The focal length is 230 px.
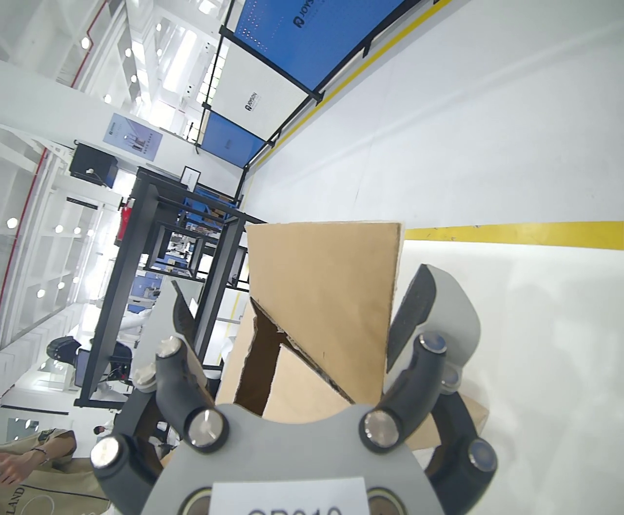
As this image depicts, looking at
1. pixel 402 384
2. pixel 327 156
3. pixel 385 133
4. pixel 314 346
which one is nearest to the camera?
pixel 402 384

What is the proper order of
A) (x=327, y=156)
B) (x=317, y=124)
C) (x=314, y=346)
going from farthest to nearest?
1. (x=317, y=124)
2. (x=327, y=156)
3. (x=314, y=346)

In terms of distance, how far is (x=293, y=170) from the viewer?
2.532m

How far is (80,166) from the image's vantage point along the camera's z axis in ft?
10.043

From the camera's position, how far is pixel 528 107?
2.499 ft

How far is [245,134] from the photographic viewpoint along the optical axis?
3410mm

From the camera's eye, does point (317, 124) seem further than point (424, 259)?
Yes

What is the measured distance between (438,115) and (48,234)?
5.907 m

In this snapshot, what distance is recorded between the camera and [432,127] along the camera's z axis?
1.117m

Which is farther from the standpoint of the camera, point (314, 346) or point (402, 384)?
point (314, 346)

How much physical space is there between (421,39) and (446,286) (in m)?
2.051

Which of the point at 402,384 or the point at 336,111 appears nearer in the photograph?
the point at 402,384

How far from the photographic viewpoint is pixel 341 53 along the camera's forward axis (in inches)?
79.41

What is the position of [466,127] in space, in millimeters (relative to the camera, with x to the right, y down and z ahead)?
(689, -580, 958)

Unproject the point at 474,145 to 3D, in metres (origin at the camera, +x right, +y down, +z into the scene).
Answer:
(0.679, -0.469, 0.905)

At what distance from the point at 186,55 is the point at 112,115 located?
2.150 m

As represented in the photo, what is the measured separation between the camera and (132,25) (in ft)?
11.465

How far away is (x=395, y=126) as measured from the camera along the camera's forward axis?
134.9 cm

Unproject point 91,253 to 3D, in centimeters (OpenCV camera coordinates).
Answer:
(-416.2, -14.8, 435.5)

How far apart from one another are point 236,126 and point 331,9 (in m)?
2.034

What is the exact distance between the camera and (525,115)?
2.507 feet

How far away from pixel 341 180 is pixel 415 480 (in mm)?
1738

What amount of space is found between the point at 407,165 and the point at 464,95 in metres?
0.386
